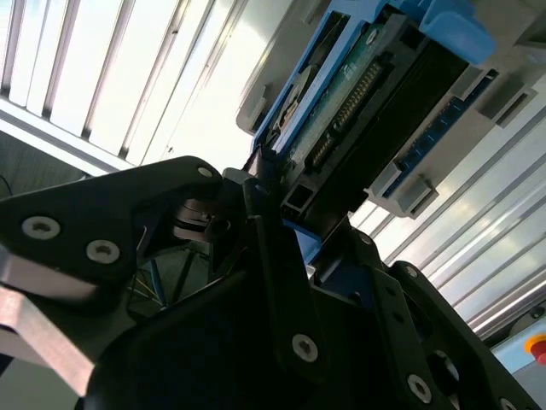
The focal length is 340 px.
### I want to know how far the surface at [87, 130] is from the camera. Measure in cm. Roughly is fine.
34

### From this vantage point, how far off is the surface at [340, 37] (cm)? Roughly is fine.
13

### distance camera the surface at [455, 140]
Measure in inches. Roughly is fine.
12

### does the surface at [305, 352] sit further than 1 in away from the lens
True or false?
true

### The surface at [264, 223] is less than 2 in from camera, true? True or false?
false

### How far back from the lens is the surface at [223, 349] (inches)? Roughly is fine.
3

